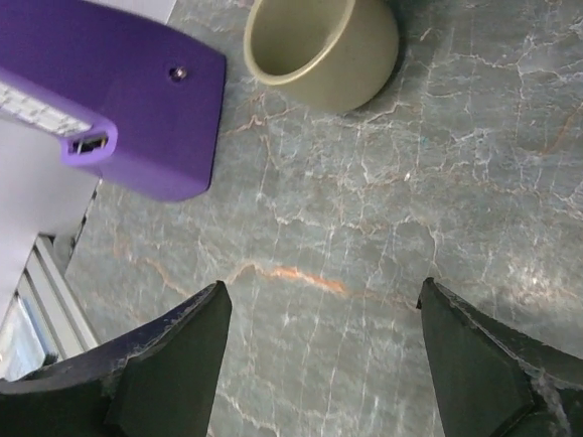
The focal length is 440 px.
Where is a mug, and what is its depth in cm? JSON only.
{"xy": [329, 50], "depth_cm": 17.7}
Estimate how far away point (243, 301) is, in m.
0.262
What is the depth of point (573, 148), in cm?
16.5
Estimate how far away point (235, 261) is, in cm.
27.2
